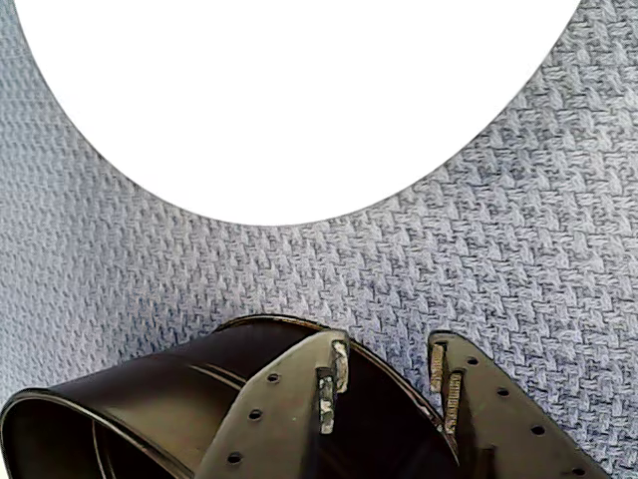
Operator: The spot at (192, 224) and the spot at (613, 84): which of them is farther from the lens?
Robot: spot at (192, 224)
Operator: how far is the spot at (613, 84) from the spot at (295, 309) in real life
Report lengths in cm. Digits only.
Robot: 14.5
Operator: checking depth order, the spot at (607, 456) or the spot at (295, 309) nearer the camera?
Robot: spot at (607, 456)
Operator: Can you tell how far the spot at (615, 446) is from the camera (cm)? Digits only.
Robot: 16.5
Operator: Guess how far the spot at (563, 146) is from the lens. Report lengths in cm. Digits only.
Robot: 15.2
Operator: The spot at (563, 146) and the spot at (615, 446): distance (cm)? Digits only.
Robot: 11.0
